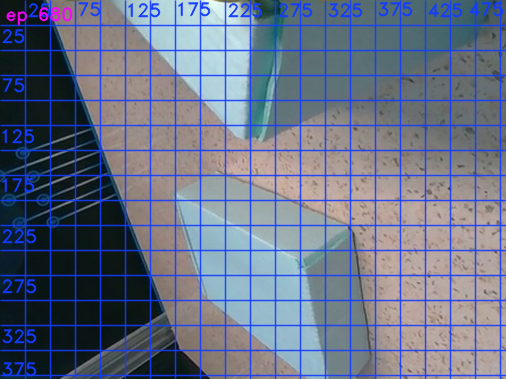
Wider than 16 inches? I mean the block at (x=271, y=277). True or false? False
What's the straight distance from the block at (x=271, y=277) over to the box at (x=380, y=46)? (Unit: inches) They're about 7.5 inches apart.
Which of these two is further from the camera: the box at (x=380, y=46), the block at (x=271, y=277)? The block is further away.
